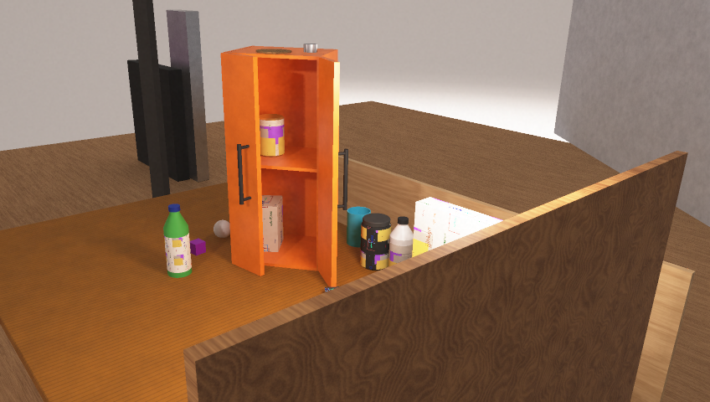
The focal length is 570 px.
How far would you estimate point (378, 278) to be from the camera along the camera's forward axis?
571mm

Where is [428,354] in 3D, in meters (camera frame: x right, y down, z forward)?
(0.085, 0.178, 0.658)

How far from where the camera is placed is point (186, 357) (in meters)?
0.45

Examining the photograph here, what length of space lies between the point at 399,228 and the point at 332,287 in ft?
0.79

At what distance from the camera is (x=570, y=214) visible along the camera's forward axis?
813 millimetres

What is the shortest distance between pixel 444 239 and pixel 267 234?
63.0 centimetres

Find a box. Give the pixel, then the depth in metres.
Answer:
[272,222], 1.648 metres

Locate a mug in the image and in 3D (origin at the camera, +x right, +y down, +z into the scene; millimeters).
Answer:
[355,224], at (1, 73, 1725)

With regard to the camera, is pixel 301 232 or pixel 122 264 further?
pixel 301 232

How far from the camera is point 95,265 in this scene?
1591 mm

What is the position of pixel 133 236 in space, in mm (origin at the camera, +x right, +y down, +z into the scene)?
(-697, 112, 1782)

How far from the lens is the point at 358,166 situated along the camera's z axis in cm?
217.4

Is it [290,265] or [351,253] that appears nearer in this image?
[290,265]

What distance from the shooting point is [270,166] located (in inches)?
59.50

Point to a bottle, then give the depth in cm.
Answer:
(400,242), 152.3 cm

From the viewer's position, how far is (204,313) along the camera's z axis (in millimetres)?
1366

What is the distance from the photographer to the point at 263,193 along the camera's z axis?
1777mm

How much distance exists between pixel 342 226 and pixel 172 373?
0.86m

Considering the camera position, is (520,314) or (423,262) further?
(520,314)

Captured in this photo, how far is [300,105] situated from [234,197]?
1.127 feet
